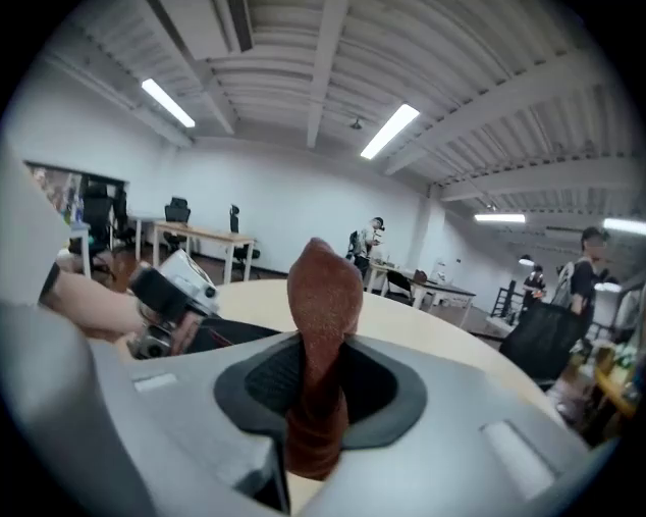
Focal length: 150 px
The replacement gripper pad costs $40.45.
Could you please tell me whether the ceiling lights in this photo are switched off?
No, the ceiling lights are on.
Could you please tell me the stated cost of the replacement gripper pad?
The replacement gripper pad costs $40.45.
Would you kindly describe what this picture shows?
A wide-angle view from a grey gripper shows a brown object in front of it, with a pale table, desks, chairs and several people in a white-walled room beyond.
Depth check: is point column 257, row 228 in front of the point located at column 322, row 304 from the camera's point of view? (Y/N)
N
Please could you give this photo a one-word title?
Workspace
Which of these two is further from the camera: point column 341, row 291, point column 450, row 270?
point column 450, row 270
